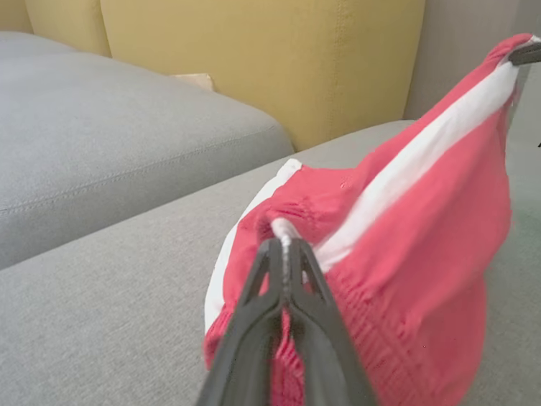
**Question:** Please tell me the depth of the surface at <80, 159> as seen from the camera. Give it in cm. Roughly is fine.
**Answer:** 51 centimetres

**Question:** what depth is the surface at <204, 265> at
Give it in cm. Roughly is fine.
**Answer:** 26 centimetres

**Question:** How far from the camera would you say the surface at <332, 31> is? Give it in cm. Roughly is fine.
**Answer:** 63 centimetres

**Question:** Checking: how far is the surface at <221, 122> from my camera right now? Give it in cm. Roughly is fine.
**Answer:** 65 centimetres

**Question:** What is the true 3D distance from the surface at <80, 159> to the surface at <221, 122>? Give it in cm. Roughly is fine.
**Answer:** 25 centimetres

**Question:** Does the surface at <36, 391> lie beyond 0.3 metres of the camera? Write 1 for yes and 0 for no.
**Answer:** 0

